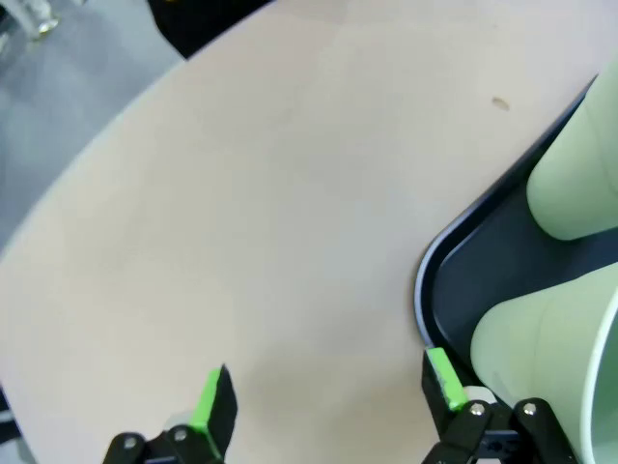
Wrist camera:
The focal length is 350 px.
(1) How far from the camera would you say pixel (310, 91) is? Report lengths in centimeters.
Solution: 27.6 centimeters.
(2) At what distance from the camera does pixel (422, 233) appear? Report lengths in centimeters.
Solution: 23.7 centimeters.
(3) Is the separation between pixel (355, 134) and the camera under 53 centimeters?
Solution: Yes.
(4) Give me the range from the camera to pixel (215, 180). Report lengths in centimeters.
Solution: 27.5 centimeters.
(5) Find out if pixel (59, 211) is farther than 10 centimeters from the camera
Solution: Yes.
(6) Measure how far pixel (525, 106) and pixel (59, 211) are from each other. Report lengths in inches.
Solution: 18.0 inches.
